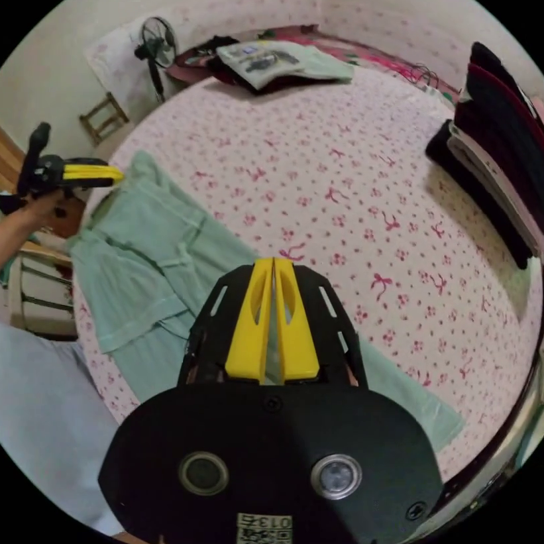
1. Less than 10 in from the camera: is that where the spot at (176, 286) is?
Yes.
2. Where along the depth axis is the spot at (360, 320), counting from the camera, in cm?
It's roughly 19.5 cm from the lens.
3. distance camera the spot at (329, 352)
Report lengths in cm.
It's roughly 6.6 cm from the lens.
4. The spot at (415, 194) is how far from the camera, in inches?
Estimated at 9.2 in.
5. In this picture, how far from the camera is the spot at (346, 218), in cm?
The spot at (346, 218) sits about 22.9 cm away.
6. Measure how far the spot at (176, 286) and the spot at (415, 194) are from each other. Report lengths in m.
They're about 0.383 m apart.
